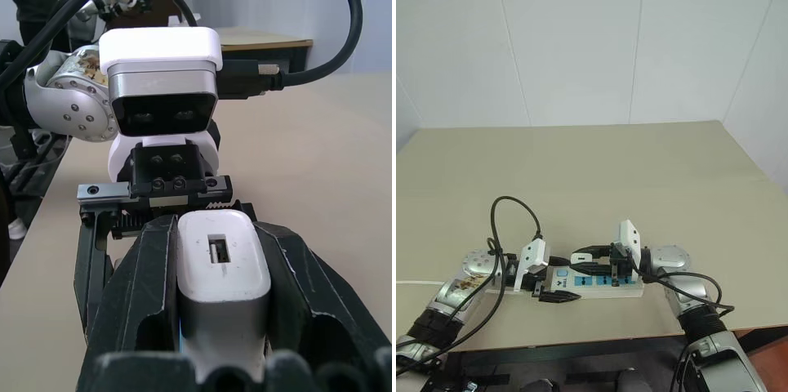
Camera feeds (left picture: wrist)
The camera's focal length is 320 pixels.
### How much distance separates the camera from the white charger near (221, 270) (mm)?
The depth is 77 millimetres.

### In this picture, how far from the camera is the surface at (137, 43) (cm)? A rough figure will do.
Its depth is about 12 centimetres.

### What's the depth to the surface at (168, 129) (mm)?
It's about 150 millimetres away.

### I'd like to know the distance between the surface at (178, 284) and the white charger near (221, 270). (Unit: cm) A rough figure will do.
Roughly 1 centimetre in a straight line.

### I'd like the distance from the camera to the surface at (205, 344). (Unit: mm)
Somewhere near 78 millimetres.

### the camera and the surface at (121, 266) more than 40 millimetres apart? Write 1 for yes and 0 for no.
1

